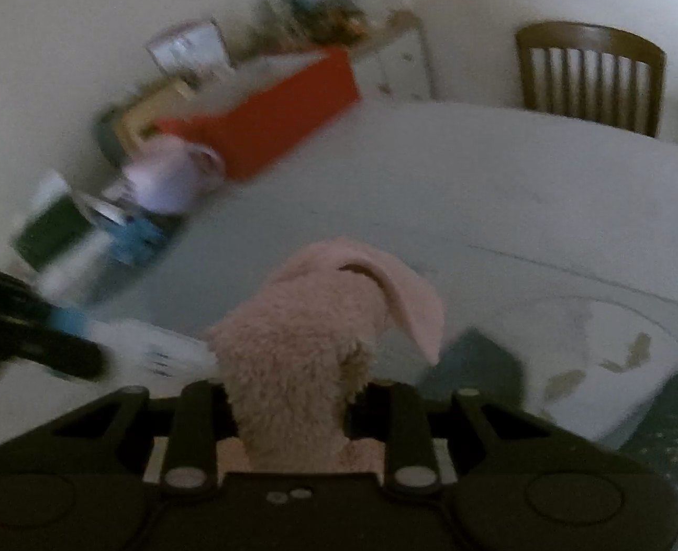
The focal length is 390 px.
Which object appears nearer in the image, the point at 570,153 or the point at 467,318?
the point at 467,318

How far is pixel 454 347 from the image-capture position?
0.889 ft

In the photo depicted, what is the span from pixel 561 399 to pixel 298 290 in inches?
8.19

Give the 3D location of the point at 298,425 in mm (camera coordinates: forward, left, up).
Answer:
(91, 10, -37)

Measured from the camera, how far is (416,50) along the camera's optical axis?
1042 millimetres

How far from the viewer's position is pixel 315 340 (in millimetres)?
93

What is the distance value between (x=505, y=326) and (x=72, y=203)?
673 mm

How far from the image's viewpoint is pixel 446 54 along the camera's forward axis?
42.22 inches

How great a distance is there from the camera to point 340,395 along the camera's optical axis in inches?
3.74

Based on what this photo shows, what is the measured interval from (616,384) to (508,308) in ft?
0.346

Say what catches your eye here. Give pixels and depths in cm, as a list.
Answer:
- pink cloth (311, 337): 9.4 cm

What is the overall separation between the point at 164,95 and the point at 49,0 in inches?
14.82

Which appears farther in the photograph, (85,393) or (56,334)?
(85,393)

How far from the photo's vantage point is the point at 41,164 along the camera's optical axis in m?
0.597

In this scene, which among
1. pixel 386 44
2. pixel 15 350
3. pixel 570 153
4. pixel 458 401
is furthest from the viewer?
pixel 386 44

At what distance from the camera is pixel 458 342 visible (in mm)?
273

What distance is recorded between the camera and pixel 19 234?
0.513 metres

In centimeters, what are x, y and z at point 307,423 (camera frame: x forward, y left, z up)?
(9.2, 0.7, -3.7)
